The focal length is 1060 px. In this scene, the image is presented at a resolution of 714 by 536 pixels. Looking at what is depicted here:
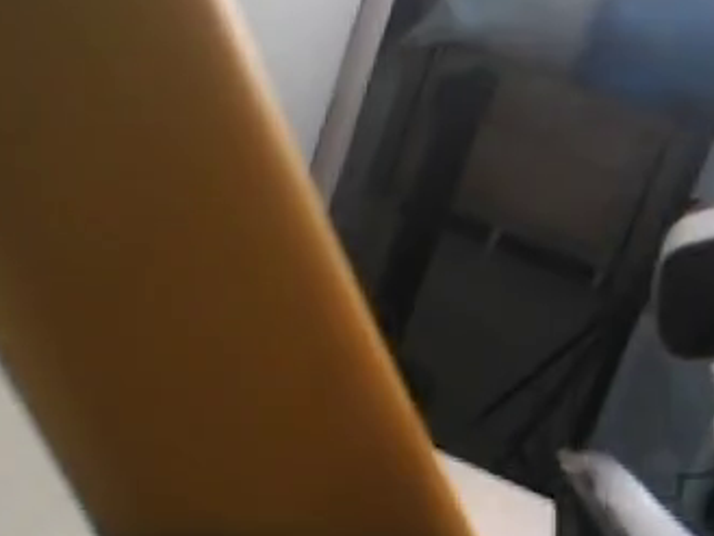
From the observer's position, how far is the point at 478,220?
2.858 m

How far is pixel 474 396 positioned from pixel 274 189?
287.9 centimetres

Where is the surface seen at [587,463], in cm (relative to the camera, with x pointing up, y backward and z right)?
(-2.1, -11.3, 2.4)

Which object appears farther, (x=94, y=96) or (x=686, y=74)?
(x=686, y=74)

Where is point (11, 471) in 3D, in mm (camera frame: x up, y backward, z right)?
(-125, -669, -211)

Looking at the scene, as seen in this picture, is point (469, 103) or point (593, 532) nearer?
point (593, 532)

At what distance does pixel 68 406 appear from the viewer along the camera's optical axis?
72 mm

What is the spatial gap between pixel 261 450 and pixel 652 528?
0.135 feet

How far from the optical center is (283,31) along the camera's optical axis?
43.74 inches

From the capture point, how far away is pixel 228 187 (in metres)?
0.067

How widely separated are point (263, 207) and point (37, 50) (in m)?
0.016

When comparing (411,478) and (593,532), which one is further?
(593,532)

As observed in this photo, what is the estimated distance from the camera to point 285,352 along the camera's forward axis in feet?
0.236

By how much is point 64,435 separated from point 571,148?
2797 mm

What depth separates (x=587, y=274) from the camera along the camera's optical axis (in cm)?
285.5

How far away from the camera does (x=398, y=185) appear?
247.8 cm

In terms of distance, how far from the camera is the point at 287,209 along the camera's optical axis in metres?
0.069

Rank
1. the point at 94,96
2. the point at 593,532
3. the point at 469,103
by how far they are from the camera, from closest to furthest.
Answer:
the point at 94,96 < the point at 593,532 < the point at 469,103

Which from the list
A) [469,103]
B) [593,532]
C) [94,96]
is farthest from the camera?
[469,103]

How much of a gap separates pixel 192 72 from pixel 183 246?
11mm

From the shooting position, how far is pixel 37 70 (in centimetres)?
6.4

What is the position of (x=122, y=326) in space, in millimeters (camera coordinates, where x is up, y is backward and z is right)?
(-4, -70, -15)

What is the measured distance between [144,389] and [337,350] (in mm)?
13
